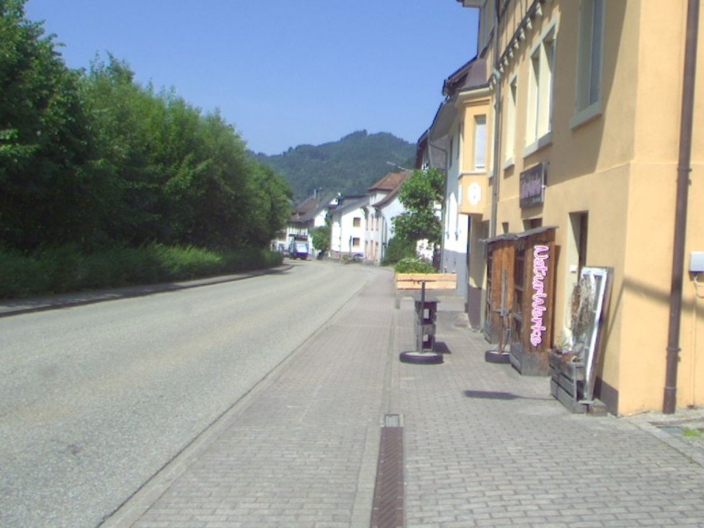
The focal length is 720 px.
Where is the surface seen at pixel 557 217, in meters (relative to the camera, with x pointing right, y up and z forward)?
(2.82, 0.61, 9.66)

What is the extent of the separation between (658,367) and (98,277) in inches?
853

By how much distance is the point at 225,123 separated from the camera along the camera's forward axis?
144ft

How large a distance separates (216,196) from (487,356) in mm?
35783

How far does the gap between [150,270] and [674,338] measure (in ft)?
83.3

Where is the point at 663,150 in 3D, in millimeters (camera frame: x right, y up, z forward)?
(2933, 1021, 6559)

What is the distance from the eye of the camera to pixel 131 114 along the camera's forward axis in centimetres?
3542

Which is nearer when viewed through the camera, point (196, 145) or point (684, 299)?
point (684, 299)

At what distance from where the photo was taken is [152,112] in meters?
39.7

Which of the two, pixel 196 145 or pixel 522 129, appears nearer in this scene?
pixel 522 129

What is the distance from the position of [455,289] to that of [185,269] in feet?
45.0

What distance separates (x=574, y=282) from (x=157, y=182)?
108 ft

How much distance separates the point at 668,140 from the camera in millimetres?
6558

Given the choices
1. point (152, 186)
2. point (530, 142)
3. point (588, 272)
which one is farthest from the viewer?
point (152, 186)

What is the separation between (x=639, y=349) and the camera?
21.7ft

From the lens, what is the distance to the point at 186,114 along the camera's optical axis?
41.4 m

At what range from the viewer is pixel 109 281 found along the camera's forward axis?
84.4ft

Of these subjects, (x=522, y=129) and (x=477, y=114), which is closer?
(x=522, y=129)

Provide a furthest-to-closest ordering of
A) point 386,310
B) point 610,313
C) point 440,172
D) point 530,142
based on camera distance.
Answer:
1. point 440,172
2. point 386,310
3. point 530,142
4. point 610,313

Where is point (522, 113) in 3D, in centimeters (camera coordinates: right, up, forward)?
(320, 270, 1324)

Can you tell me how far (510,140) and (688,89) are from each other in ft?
27.7

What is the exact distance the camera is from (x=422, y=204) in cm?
4075

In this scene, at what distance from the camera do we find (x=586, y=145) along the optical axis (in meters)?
8.47
